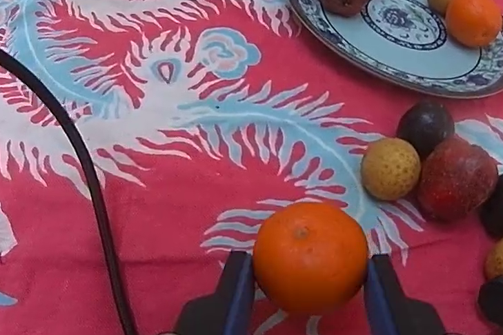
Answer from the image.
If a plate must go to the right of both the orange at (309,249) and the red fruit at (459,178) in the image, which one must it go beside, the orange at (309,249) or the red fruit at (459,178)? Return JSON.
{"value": "the red fruit"}
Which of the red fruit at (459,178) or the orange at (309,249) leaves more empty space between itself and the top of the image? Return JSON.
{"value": "the orange"}
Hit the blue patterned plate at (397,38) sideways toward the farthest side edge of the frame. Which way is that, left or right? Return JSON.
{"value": "left"}
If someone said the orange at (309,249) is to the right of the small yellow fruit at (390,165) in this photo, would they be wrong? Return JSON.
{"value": "yes"}
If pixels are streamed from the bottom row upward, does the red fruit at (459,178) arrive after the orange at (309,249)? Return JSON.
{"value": "yes"}
